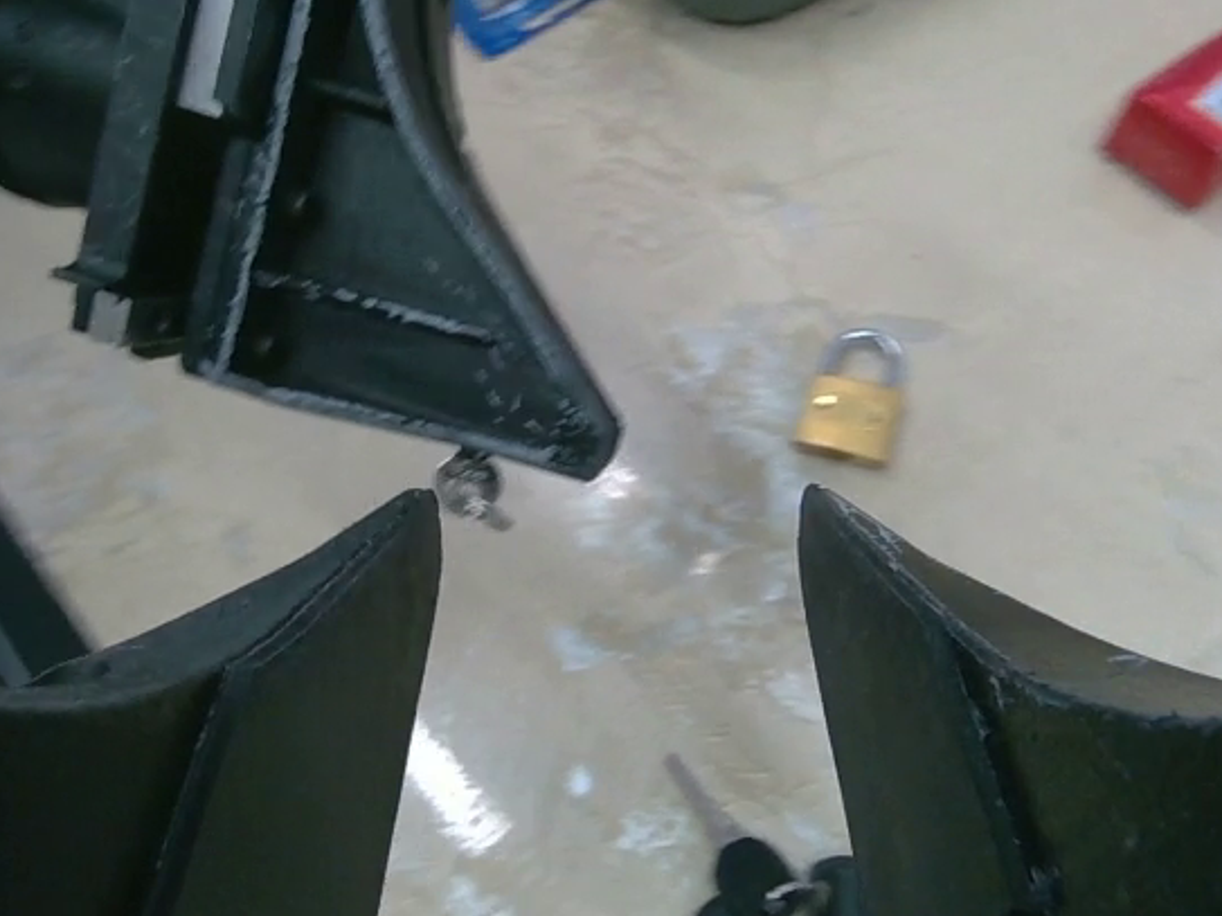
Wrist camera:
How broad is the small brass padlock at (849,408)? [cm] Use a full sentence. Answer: A gripper closing on the small brass padlock at (849,408) needs an opening of about 3.7 centimetres.
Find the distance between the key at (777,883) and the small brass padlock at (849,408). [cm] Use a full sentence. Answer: The distance from the key at (777,883) to the small brass padlock at (849,408) is 17.1 centimetres.
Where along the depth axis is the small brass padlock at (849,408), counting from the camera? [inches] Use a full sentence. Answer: Looking through the camera, the small brass padlock at (849,408) is about 13.7 inches away.
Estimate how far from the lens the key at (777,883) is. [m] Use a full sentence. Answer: The estimated depth of the key at (777,883) from the camera is 0.286 metres.
